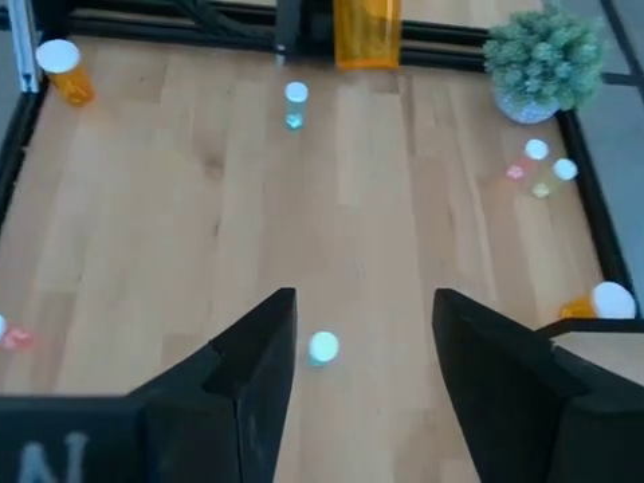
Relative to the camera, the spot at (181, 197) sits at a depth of 51.9 centimeters.
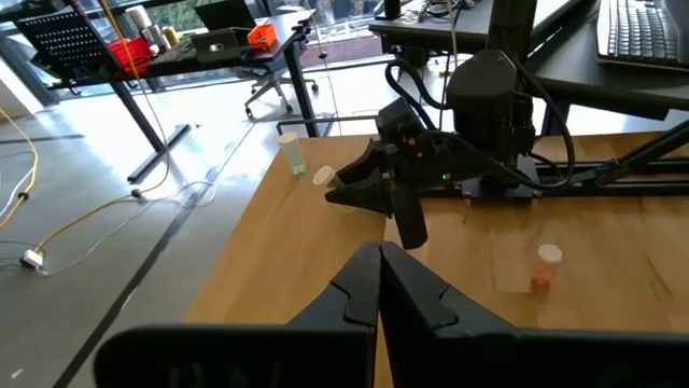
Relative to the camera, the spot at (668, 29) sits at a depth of 73.4 centimeters.
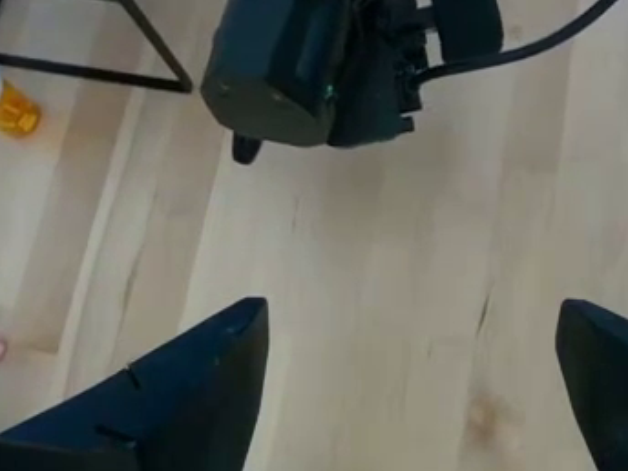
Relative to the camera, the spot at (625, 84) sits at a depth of 48.7 centimeters.
